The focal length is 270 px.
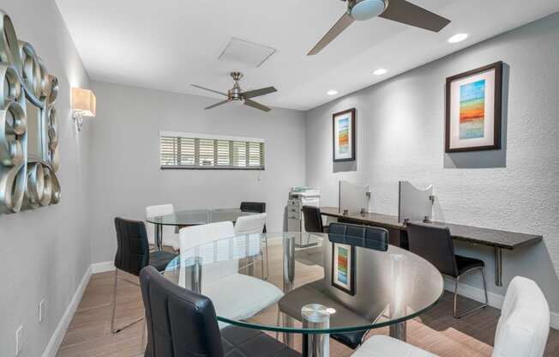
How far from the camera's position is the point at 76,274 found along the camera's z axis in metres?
2.68

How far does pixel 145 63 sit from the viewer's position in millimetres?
3088

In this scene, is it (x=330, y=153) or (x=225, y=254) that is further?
(x=330, y=153)

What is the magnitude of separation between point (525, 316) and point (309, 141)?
4.58 m

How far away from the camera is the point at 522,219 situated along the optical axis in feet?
7.82

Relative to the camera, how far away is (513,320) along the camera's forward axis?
0.75 m

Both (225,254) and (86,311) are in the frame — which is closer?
(225,254)

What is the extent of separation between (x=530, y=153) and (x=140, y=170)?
4.40 metres

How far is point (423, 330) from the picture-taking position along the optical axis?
219cm

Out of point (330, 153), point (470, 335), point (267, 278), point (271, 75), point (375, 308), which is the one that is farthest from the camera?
point (330, 153)

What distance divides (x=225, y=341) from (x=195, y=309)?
61cm

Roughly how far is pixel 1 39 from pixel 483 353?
323 centimetres

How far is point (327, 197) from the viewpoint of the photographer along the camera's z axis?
473cm

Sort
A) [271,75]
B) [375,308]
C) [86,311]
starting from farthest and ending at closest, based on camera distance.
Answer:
[271,75] → [86,311] → [375,308]

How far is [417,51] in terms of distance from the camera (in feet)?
9.21

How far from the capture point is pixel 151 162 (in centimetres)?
394

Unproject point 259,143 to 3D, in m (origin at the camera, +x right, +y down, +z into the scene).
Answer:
(-0.36, -0.62, 4.88)

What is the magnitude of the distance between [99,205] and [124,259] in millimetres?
1748

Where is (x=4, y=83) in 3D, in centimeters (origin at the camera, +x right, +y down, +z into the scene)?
(-114, -39, 113)

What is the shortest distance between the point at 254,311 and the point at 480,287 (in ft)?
8.35

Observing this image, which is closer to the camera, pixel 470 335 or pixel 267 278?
pixel 267 278

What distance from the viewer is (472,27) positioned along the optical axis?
7.78 ft

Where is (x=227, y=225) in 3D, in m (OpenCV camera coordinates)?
(-0.46, 0.41, 2.41)
